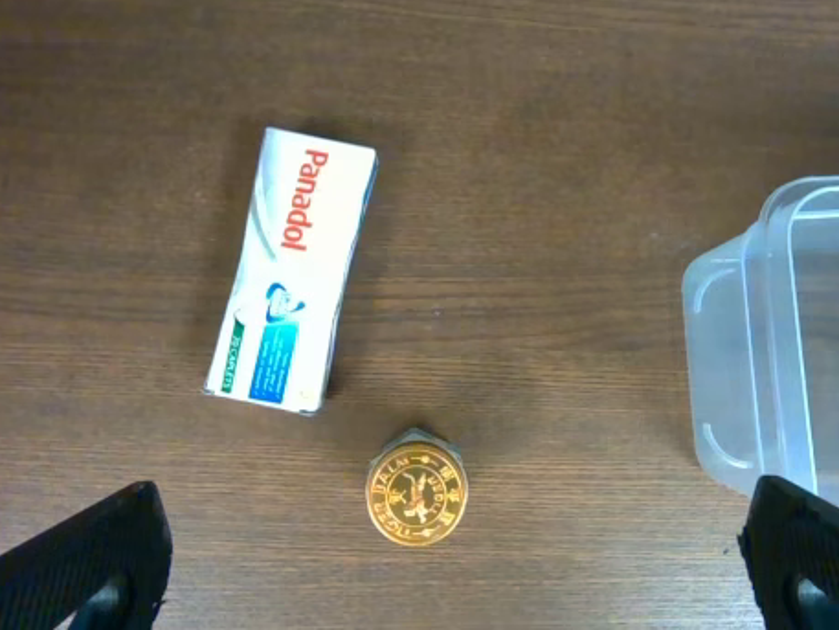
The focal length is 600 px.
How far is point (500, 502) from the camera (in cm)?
28.3
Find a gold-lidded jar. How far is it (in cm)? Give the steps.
Location: (417, 483)
Edges: (378, 529), (455, 452)
Span in the image = √((455 - 378)² + (529 - 452)²) = 109 px
Real span ≈ 4.1 cm
Distance from the camera = focal length · real span / span in the image = 600 · 4.1 / 109 = 22.6 cm
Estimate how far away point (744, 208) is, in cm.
30.9
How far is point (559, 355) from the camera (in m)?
0.294
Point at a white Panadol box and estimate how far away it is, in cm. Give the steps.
Location: (316, 171)
Edges: (261, 402), (322, 141)
Span in the image = √((322 - 261)² + (402 - 141)²) = 268 px
Real span ≈ 11.8 cm
Distance from the camera = focal length · real span / span in the image = 600 · 11.8 / 268 = 26.4 cm
